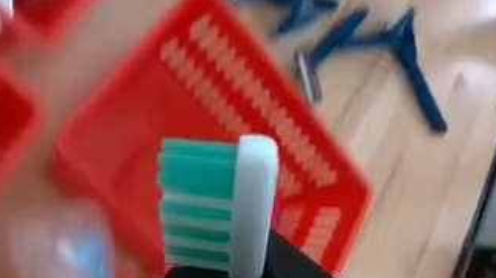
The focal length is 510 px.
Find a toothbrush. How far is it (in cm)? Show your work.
Position in the image: (215, 174)
Endpoints: (218, 143), (218, 269)
Apparent span = 269 − 143 = 126 px
Real span ≈ 2.1 cm
Distance from the camera = focal length × real span / apparent span = 510 × 2.1 / 126 = 8.5 cm
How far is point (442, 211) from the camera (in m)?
0.431
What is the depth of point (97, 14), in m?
0.263
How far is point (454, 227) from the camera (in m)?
0.439
